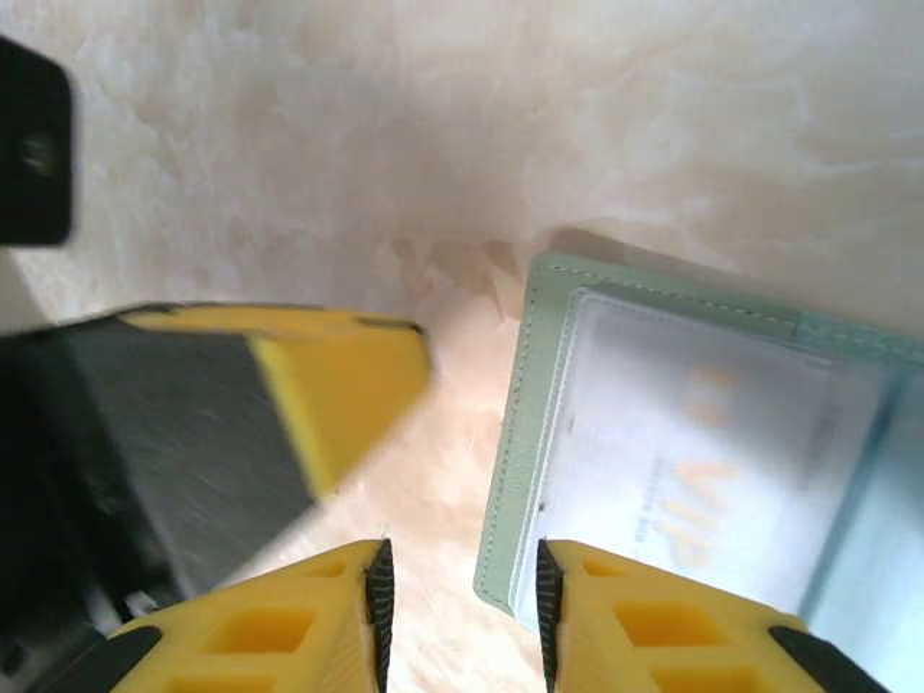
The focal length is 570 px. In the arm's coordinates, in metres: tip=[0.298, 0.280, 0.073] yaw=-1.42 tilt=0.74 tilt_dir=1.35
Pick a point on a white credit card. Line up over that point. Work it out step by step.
White credit card: at (703, 448)
Where the gripper would land: (627, 457)
Error right in the picture ≈ 0.017 m
Error up in the picture ≈ 0.006 m
Picture right, in the arm's axes = (cos(yaw), sin(yaw)) = (cos(-1.42), sin(-1.42)) = (0.150, -0.989)
Picture up, in the arm's axes = (-sin(yaw), cos(yaw)) = (0.989, 0.150)
Move = error right × picture right + error up × picture up = 0.017 × (0.150, -0.989) + 0.006 × (0.989, 0.150) = (0.008, -0.016) m
Goal = tip + move = (0.298, 0.280) + (0.008, -0.016) = (0.306, 0.264) m
Distance to move = √(0.008² + (-0.016)²) = 0.018 m
Lined up before the move (within 0.02 m)? 0.018 < 0.02, so yes
